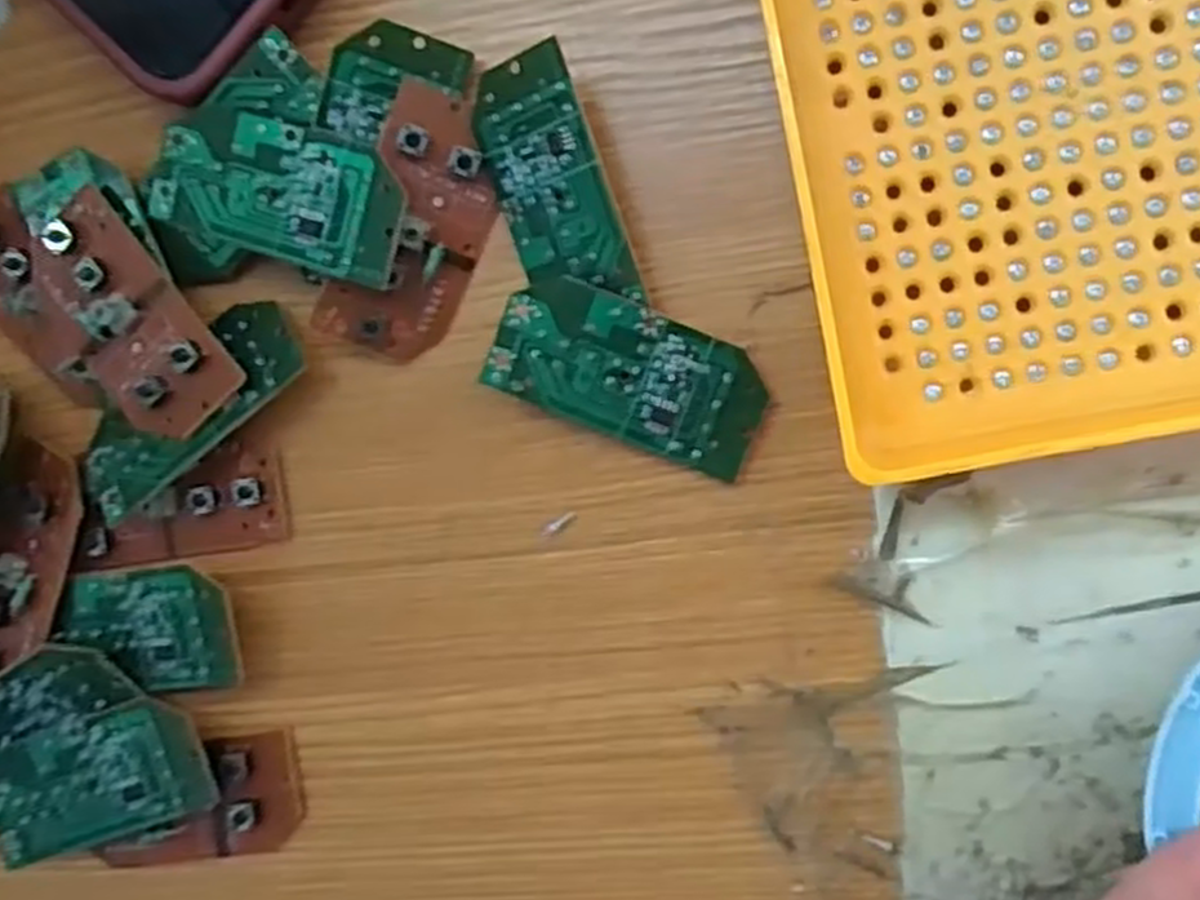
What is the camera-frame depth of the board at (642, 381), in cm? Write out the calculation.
Edges: (499, 322), (762, 427)
Real size across the line of sight: about 6.2 cm
Apparent size = sqrt((762 - 499)^2 + (427 - 322)^2) = 283 px
Focal length: about 1020 px
Depth = focal length * real size / apparent size = 1020 * 6.2 / 283 = 22.3 cm
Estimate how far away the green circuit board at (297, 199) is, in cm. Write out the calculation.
Edges: (159, 164), (402, 227)
Real size across the line of sight: about 5.6 cm
Apparent size = sqrt((402 - 159)^2 + (227 - 164)^2) = 251 px
Depth = focal length * real size / apparent size = 1020 * 5.6 / 251 = 22.8 cm
